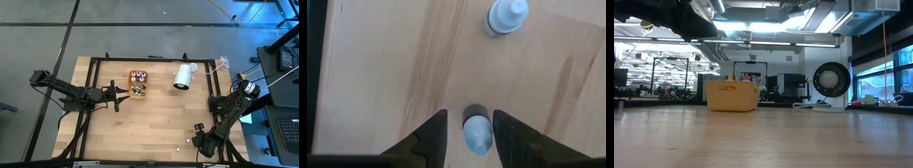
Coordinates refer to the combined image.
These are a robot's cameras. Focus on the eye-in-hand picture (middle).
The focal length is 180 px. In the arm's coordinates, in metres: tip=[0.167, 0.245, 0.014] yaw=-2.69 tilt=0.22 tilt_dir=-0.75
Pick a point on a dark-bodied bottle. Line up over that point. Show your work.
Dark-bodied bottle: pixel (476, 130)
Spot straight below the gripper: (469, 122)
Offset right in the image ≈ 0.004 m
Offset up in the image ≈ -0.001 m
Image right, in the arm's axes = (cos(yaw), sin(yaw)) = (cos(-2.69), sin(-2.69)) = (-0.900, -0.436)
Image up, in the arm's axes = (-sin(yaw), cos(yaw)) = (0.436, -0.900)
Move = offset right × image right + offset up × image up = 0.004 × (-0.900, -0.436) + (-0.001) × (0.436, -0.900) = (-0.004, -0.001) m
Target = tip + move = (0.167, 0.245) + (-0.004, -0.001) = (0.163, 0.244) m
Length of the move = √((-0.004)² + (-0.001)²) = 0.004 m
Lined up to begin with (within 0.02 m)? 0.004 < 0.02, so yes
